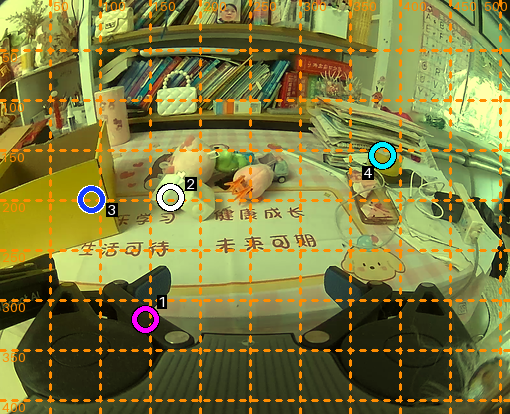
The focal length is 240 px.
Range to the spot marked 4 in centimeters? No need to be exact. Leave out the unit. 46
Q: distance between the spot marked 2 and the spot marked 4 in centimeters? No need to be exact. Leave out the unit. 44
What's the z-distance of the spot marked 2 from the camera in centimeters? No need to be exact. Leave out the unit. 33
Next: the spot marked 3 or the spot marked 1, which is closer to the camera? spot marked 1
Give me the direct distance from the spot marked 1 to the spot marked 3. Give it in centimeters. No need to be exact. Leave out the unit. 26
